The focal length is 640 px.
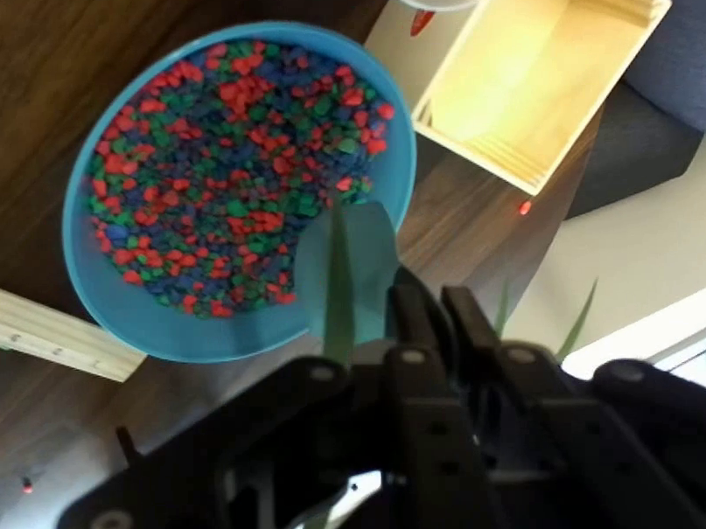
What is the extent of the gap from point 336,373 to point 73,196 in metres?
0.167

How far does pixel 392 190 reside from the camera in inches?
13.45

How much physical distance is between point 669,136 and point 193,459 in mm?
1559

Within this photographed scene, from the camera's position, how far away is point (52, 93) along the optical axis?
279 mm

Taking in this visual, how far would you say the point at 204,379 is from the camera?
43.3cm

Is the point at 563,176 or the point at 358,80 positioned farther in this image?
the point at 563,176

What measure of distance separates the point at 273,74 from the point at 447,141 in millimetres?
100

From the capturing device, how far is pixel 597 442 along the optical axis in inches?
3.82

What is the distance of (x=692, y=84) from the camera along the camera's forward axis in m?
1.294

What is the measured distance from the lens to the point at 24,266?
1.037ft

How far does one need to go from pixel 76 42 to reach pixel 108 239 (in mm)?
88

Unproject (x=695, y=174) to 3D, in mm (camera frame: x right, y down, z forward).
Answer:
(834, -221, 1631)

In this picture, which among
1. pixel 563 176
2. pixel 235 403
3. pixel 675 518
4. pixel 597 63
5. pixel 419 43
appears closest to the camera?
pixel 675 518

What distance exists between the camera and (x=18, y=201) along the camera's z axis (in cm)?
29.6

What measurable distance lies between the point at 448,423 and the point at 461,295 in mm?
66

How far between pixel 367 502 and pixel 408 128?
24.6 cm

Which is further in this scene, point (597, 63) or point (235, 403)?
point (597, 63)

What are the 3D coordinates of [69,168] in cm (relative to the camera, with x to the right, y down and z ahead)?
(-13.7, -4.7, 30.1)

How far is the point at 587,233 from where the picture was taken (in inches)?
59.44

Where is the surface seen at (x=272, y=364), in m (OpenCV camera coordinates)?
(-0.059, 0.073, 0.465)

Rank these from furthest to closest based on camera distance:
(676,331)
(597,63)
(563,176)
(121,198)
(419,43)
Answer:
(676,331) > (563,176) > (597,63) > (419,43) > (121,198)

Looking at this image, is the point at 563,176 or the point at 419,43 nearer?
the point at 419,43

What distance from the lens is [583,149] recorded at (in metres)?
0.513
